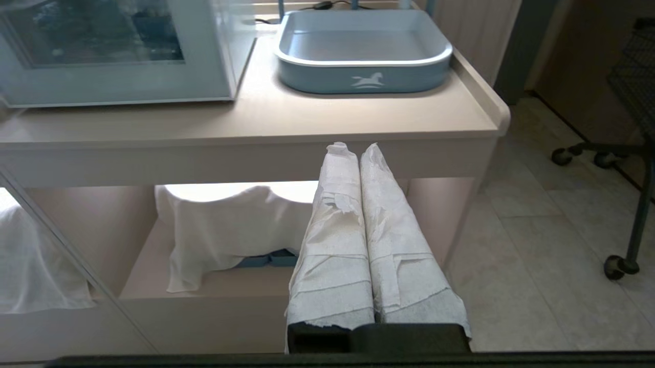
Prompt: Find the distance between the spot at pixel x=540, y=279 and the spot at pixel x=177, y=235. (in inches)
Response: It's about 53.0 inches.

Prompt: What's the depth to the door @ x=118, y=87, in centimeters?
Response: I'd say 55.0 centimeters.

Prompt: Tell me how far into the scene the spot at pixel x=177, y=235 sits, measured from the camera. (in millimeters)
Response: Around 824 millimeters.

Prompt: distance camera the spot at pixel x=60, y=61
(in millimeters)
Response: 519 millimeters, roughly.

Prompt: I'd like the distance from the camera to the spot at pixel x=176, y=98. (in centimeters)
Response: I'd estimate 56.6 centimeters.

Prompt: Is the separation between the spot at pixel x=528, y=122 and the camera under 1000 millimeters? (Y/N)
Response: N

